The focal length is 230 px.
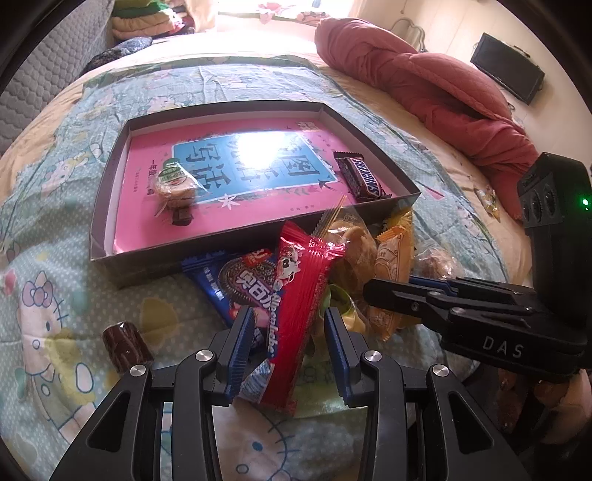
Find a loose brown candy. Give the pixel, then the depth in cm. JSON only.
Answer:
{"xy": [125, 344], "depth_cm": 9.6}

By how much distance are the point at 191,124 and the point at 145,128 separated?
0.07 metres

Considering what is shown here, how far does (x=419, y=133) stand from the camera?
46.7 centimetres

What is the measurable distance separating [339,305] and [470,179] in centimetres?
51.2

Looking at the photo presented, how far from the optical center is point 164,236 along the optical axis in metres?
0.16

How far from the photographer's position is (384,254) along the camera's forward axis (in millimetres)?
147

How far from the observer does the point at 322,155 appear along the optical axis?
0.27m

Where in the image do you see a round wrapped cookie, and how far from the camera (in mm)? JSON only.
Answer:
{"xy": [174, 185], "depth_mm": 159}

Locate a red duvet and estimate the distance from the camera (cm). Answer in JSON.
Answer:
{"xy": [425, 85], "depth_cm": 49.6}

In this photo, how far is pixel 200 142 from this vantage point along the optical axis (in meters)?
0.23

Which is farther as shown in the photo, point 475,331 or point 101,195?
point 101,195

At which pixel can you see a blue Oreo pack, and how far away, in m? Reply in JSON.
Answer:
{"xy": [229, 285], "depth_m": 0.134}

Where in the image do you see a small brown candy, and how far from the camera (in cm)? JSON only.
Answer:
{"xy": [183, 217], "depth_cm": 17.2}

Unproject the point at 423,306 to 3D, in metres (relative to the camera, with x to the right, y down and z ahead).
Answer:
(0.073, 0.029, 0.109)

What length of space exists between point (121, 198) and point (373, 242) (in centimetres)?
22.5

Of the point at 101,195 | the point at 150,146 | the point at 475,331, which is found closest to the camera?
the point at 475,331

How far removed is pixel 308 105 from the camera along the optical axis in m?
0.31

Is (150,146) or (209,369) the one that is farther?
(150,146)

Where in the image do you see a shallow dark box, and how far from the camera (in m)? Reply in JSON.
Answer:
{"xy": [185, 255], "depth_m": 0.137}

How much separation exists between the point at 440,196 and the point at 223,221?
1.036 feet

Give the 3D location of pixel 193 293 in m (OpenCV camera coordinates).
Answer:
(-0.067, 0.027, 0.143)

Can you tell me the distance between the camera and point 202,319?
0.447ft

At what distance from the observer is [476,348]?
0.07 meters
